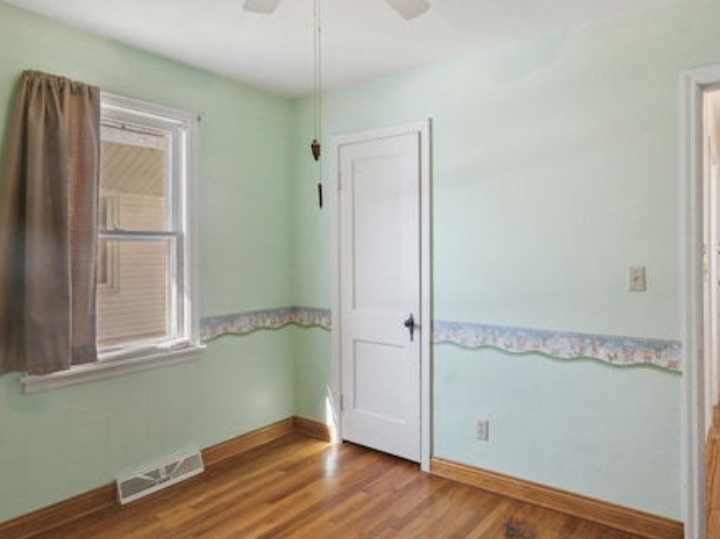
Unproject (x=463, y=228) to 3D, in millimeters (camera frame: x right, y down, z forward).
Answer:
(628, -246, 2855)

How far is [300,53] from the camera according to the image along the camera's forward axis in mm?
2891

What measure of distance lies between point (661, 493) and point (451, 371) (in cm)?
125

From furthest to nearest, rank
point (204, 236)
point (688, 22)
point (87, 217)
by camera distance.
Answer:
point (204, 236) → point (87, 217) → point (688, 22)

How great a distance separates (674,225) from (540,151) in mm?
780

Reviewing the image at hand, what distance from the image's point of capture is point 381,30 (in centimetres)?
253

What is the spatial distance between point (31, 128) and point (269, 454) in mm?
2350

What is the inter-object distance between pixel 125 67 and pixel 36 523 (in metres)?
2.40

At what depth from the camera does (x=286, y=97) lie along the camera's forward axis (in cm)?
377

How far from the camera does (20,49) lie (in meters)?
2.54

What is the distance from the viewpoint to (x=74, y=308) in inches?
105

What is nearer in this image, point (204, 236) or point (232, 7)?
point (232, 7)

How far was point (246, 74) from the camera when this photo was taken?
3.29m

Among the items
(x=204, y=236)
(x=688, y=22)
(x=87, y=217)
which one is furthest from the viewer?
(x=204, y=236)

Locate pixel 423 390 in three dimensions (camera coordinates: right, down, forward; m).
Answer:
(0.41, 0.77, 3.04)

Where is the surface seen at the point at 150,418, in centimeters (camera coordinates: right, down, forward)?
(-121, 88, 305)

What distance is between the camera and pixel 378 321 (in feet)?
10.9

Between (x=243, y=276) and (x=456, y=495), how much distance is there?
2009 mm

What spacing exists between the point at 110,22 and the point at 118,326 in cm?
163

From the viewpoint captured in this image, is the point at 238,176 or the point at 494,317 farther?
the point at 238,176

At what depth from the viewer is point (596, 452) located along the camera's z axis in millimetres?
2360

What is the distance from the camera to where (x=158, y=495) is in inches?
116
